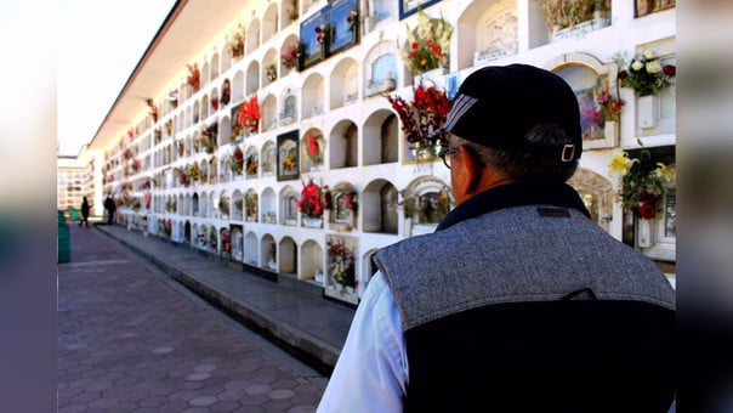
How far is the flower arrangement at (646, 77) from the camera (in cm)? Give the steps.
Edges: (617, 74), (675, 74)
Actual span ≈ 35.0 cm
Apparent span = 675 - 617 = 58 px
Focal length ≈ 440 px
Distance = focal length * actual span / apparent span = 440 * 35.0 / 58 = 265.5 cm
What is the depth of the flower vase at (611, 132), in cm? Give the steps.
Edges: (612, 120), (612, 147)
Actual span ≈ 17.2 cm
Apparent span = 147 - 120 = 27 px
Distance = focal length * actual span / apparent span = 440 * 17.2 / 27 = 280.3 cm
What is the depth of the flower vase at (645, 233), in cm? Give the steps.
Edges: (645, 219), (645, 248)
Actual span ≈ 17.9 cm
Apparent span = 248 - 219 = 29 px
Distance = focal length * actual span / apparent span = 440 * 17.9 / 29 = 271.6 cm
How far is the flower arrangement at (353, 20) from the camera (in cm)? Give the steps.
Edges: (353, 9), (353, 32)
Actual span ≈ 27.5 cm
Apparent span = 32 - 9 = 23 px
Distance = focal length * actual span / apparent span = 440 * 27.5 / 23 = 526.1 cm
